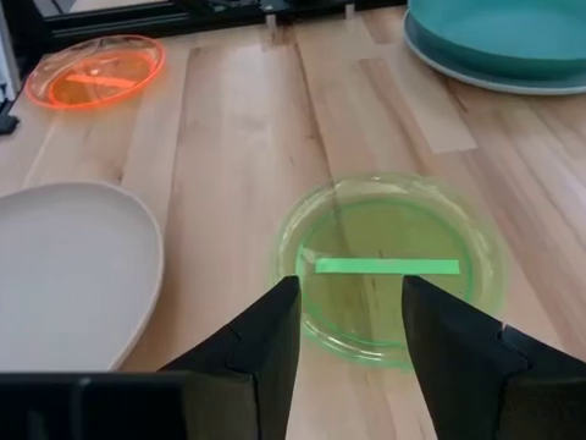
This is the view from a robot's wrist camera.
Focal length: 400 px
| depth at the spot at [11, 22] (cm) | 49.0 |
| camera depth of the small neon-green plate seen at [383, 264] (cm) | 27.0 |
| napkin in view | False. |
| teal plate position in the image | [531, 28] |
